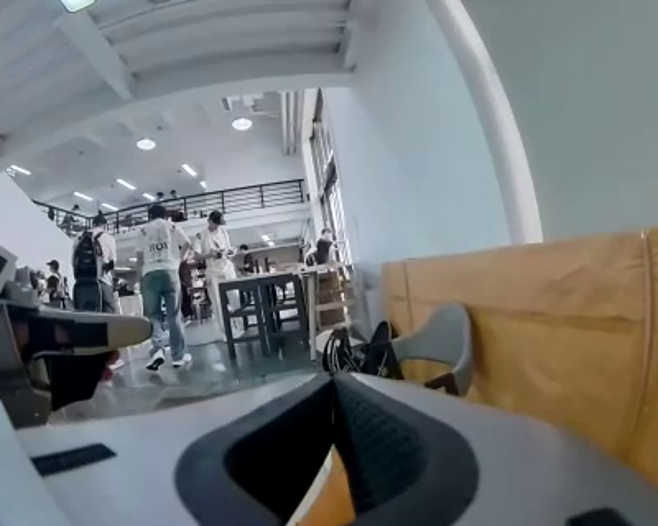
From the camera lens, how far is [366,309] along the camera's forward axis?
2030 millimetres

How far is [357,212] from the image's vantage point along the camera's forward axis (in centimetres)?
251.7

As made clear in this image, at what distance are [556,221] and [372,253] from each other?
63.91 inches

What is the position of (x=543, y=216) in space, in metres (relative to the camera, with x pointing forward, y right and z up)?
(0.752, 0.810, 0.168)

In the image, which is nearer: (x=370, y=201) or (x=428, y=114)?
(x=428, y=114)

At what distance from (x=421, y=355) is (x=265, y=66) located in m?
2.390

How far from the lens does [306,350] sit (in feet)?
7.316

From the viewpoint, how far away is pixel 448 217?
3.588 ft

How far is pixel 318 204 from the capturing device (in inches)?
184.32

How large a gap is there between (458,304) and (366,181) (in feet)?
4.819

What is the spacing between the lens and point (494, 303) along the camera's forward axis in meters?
0.821

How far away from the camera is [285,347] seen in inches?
94.51

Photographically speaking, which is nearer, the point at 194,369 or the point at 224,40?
the point at 224,40

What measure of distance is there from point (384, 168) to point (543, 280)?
1.355m

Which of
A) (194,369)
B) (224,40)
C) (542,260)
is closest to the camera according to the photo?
(542,260)

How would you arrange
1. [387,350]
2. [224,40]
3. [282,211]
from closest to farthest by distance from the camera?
1. [387,350]
2. [224,40]
3. [282,211]

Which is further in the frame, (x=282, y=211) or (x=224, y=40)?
(x=282, y=211)

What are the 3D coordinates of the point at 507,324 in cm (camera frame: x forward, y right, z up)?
(76.6, 63.6, -22.7)

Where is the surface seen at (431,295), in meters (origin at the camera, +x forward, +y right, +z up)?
(1.243, 0.538, -0.171)

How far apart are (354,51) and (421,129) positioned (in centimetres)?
113.0

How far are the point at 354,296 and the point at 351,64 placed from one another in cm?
199.2

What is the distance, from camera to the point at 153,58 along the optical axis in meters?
1.385

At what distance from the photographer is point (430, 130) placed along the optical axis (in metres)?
1.076
